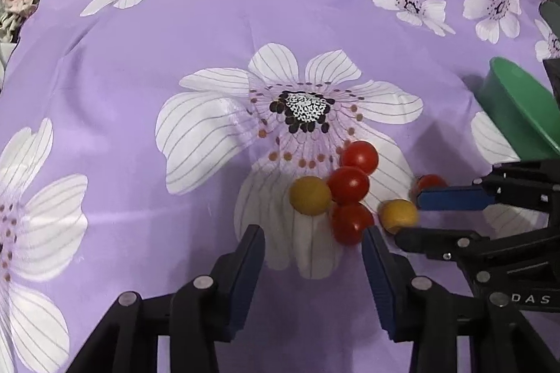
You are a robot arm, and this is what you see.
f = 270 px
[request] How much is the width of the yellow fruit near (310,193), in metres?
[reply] About 0.027 metres across.
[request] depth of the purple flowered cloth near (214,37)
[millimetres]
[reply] I'd estimate 267 millimetres.
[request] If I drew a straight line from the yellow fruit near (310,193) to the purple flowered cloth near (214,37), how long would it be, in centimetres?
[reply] My estimate is 22.7 centimetres.
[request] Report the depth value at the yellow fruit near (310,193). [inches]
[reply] 6.6 inches from the camera.
